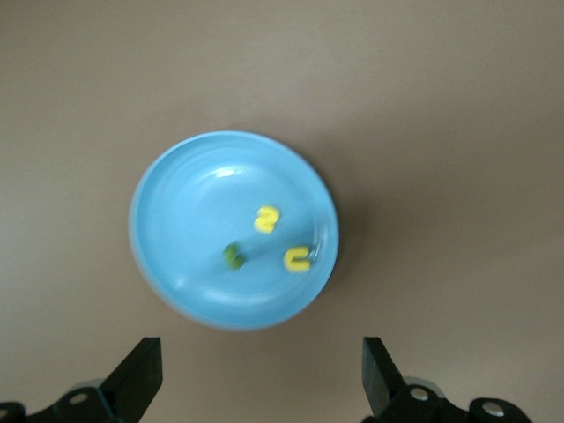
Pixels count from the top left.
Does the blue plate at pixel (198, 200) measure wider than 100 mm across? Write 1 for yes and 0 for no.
1
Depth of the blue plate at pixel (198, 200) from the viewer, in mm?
336 mm
